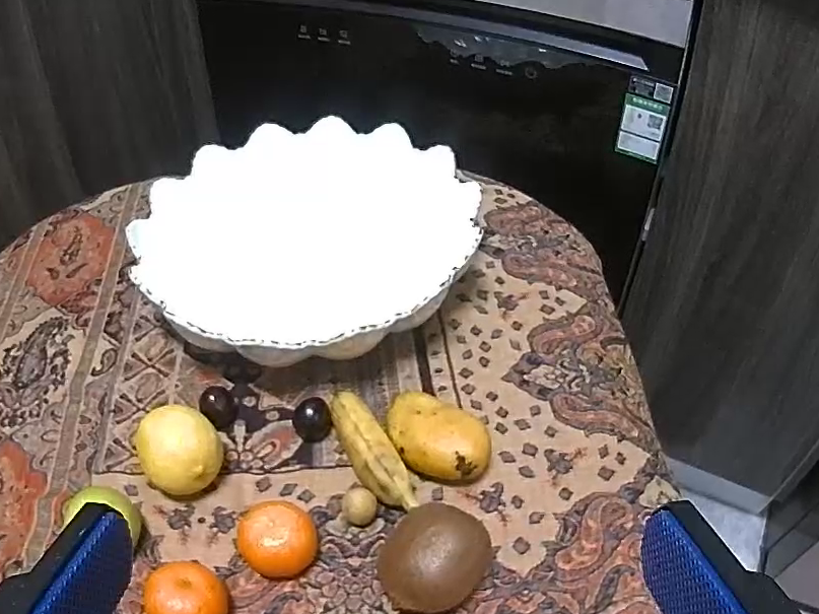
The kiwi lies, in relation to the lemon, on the right side of it in the image.
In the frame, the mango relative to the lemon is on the right.
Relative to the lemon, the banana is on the right in the image.
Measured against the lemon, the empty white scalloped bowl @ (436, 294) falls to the right in the image.
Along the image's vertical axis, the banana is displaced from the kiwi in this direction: up.
